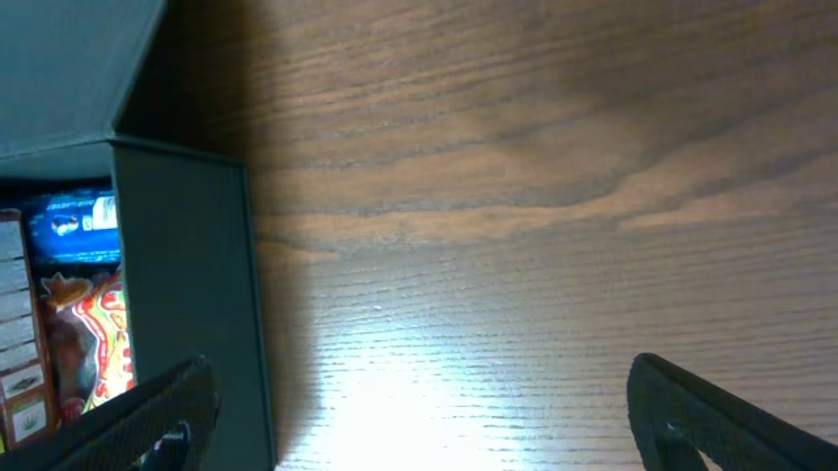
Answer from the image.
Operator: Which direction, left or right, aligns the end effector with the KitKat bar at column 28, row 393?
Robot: left
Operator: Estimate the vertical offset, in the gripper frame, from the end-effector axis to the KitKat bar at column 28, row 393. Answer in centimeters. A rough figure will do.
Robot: down: 10 centimetres
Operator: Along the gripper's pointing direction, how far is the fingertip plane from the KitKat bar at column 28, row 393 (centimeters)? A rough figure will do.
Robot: about 9 centimetres
